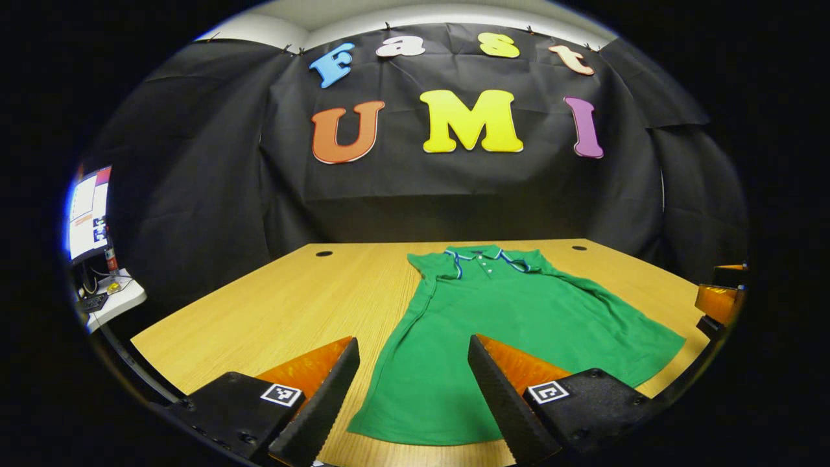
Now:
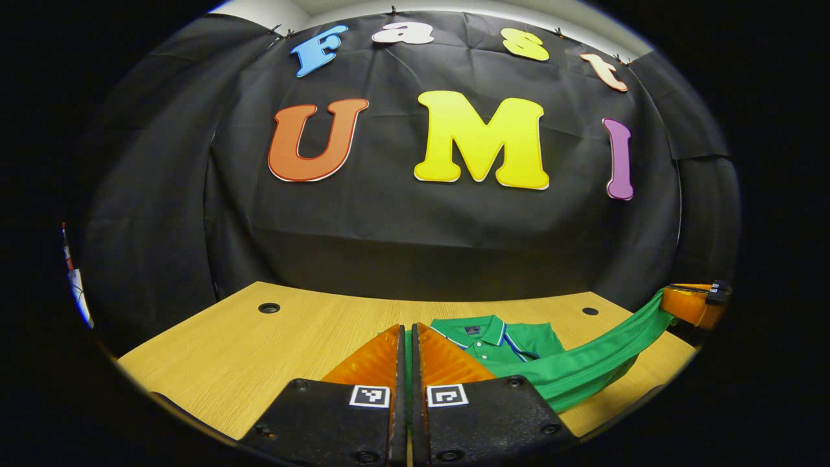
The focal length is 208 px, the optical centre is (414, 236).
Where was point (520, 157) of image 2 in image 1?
[498, 130]
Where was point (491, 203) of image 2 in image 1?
[481, 163]
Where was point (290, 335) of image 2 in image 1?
[347, 260]
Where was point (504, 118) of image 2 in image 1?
[484, 105]
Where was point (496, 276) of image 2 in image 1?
[491, 217]
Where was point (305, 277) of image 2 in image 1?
[350, 231]
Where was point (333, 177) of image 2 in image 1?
[366, 156]
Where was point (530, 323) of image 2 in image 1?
[524, 250]
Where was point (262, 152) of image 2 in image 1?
[306, 145]
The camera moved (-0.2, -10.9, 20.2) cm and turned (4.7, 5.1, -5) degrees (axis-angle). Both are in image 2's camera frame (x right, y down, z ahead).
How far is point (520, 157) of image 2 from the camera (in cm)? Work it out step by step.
Same point in image 1: (498, 130)
Lens distortion: too large to triangulate
Depth by eye ≈ 42.4 cm
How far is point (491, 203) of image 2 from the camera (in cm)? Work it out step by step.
Same point in image 1: (481, 163)
Lens distortion: too large to triangulate
Depth by eye ≈ 43.9 cm
